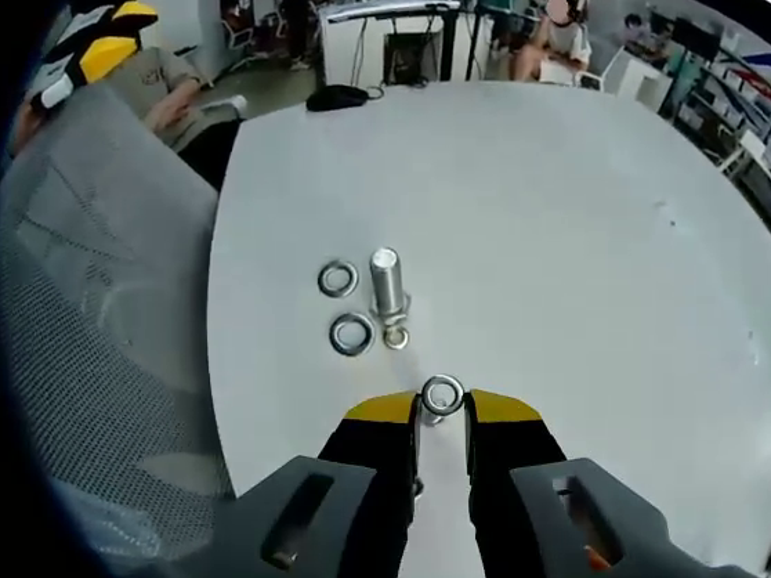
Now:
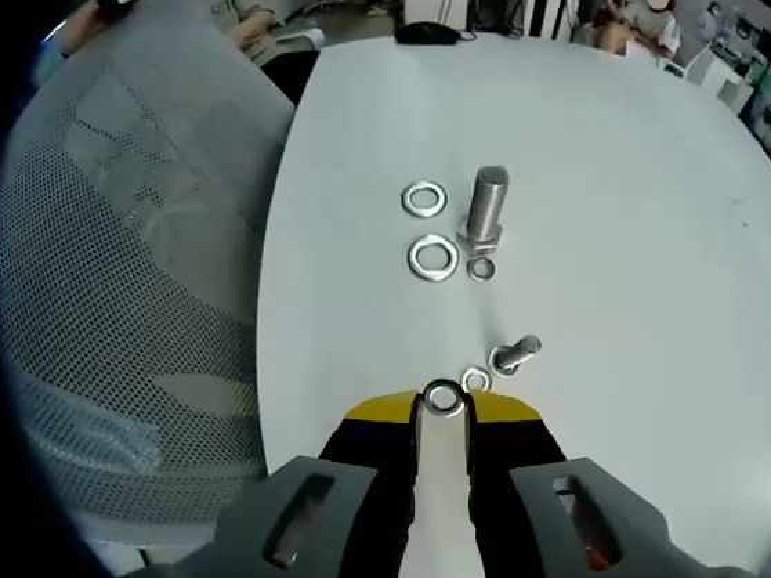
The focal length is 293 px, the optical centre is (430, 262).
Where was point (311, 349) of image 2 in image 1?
[263, 429]
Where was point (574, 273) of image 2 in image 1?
[487, 323]
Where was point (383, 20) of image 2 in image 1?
[305, 74]
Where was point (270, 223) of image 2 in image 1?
[208, 316]
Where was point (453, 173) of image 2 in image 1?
[364, 249]
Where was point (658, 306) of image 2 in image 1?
[581, 333]
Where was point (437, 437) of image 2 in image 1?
hidden
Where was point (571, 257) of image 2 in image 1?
[482, 309]
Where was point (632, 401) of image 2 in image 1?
[569, 427]
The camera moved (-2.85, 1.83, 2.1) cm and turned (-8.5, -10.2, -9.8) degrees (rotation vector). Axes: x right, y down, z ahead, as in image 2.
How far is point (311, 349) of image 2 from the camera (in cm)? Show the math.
In image 1: (263, 429)
Lens distortion: too large to triangulate
Depth by eye ~ 18.0 cm
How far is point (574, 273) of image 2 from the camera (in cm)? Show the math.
In image 1: (487, 323)
Lens distortion: too large to triangulate
Depth by eye ~ 20.2 cm
